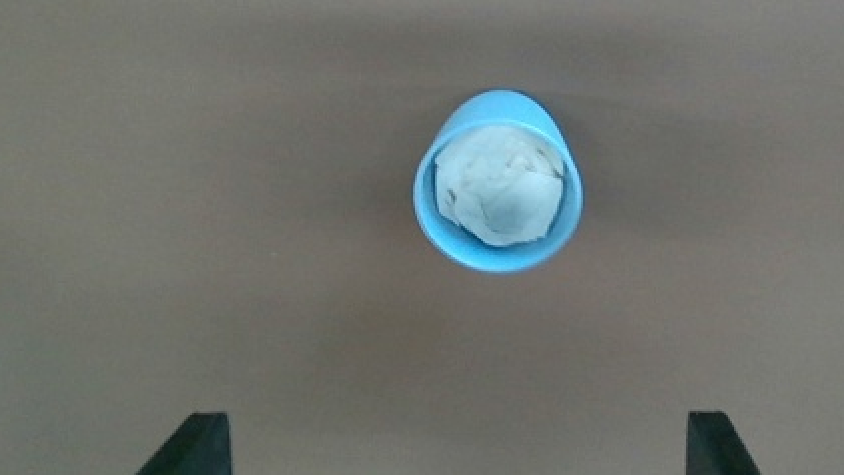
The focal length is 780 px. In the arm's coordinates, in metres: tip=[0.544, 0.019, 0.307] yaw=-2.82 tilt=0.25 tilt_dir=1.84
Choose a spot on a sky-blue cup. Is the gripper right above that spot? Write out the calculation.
Sky-blue cup: at (497, 106)
Where the gripper would land: (493, 113)
Gap right in the image ≈ 0.002 m
Gap up in the image ≈ -0.005 m
Image right, in the arm's axes = (cos(yaw), sin(yaw)) = (cos(-2.82), sin(-2.82)) = (-0.949, -0.316)
Image up, in the arm's axes = (-sin(yaw), cos(yaw)) = (0.316, -0.949)
Move = gap right × image right + gap up × image up = 0.002 × (-0.949, -0.316) + (-0.005) × (0.316, -0.949) = (-0.003, 0.004) m
Goal = tip + move = (0.544, 0.019) + (-0.003, 0.004) = (0.541, 0.023) m
Distance to move = √((-0.003)² + 0.004²) = 0.005 m
Lined up (within 0.02 m)? 0.005 < 0.02, so yes
